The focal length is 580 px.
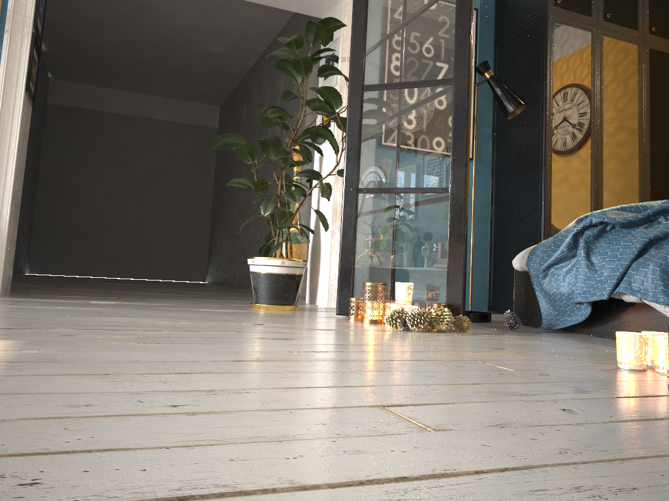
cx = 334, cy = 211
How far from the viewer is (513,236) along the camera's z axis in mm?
4257

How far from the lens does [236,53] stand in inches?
293

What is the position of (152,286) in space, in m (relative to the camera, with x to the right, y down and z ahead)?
(-1.96, 0.81, 6.24)

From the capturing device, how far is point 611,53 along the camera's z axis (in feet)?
14.3

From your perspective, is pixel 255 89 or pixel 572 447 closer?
pixel 572 447

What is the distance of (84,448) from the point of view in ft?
2.09

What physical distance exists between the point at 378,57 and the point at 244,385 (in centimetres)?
235

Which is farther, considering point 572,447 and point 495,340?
point 495,340

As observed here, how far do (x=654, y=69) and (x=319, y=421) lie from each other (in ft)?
15.4

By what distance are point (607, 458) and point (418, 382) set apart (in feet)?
1.61

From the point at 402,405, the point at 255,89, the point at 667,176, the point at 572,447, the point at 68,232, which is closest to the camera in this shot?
the point at 572,447

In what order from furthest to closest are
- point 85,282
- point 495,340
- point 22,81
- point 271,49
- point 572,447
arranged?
point 271,49 → point 85,282 → point 22,81 → point 495,340 → point 572,447

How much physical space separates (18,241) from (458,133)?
21.0 feet

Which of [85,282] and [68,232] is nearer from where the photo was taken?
[85,282]

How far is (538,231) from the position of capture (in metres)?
4.03

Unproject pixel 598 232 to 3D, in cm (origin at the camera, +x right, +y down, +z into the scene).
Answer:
(119, 10, 261)

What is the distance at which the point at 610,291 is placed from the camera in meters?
2.37

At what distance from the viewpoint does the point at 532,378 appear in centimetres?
131

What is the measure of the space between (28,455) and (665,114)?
4.98 metres

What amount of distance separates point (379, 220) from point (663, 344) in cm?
162

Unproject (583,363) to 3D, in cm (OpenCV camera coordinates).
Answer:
(70, 43, 163)

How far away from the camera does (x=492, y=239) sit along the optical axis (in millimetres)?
4475

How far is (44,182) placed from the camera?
8.77 m
